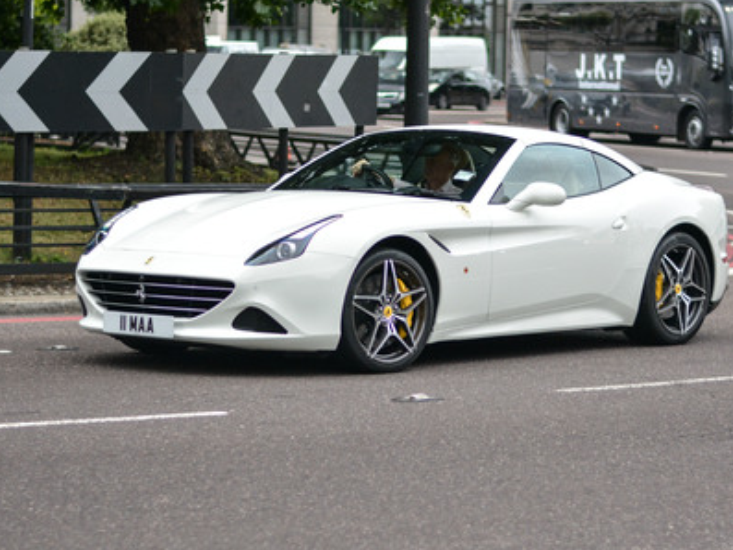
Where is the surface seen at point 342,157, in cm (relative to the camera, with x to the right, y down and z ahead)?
(-15, -71, 1170)

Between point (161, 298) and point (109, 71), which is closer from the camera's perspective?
point (161, 298)

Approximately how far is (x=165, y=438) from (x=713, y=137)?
34.7 metres

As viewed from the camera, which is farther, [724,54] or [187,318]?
[724,54]

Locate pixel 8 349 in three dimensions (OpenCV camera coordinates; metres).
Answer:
(-2.11, 0.44, 11.43)

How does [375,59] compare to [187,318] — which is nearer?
[187,318]

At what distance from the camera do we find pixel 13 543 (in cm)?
627

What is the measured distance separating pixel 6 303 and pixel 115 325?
3.58 m

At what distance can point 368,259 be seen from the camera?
33.5ft

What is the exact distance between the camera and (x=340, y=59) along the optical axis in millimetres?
17897

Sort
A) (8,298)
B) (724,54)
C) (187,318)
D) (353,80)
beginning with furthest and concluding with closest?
(724,54)
(353,80)
(8,298)
(187,318)

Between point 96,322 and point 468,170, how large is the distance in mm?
2368

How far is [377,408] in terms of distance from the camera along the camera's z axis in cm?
929

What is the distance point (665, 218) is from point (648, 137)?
3424cm

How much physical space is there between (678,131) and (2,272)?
29940 mm

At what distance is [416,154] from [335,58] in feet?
21.8

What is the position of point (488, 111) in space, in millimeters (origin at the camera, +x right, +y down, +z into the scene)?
(4403, -5905, 69519)

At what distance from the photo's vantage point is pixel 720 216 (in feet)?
41.6

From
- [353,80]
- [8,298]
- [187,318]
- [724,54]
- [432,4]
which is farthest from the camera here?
[724,54]

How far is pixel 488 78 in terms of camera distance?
72.9 metres

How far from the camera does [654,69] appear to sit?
4330 cm

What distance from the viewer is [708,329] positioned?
44.2 ft

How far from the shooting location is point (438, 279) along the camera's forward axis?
10.7 meters
